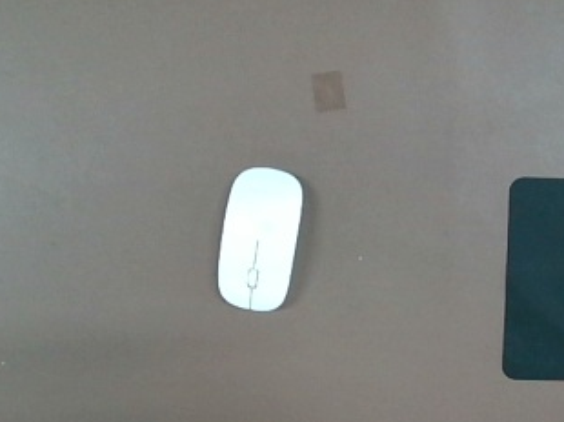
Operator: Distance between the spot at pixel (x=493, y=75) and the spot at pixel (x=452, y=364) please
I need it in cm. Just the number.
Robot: 23.0
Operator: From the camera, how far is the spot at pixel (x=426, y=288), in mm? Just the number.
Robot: 553
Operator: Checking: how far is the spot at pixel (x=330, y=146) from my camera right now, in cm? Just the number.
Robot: 56.2
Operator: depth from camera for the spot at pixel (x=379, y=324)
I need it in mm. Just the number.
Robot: 557
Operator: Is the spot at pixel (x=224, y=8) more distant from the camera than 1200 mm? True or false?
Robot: false
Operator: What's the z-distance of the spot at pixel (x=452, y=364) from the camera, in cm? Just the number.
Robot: 55.0
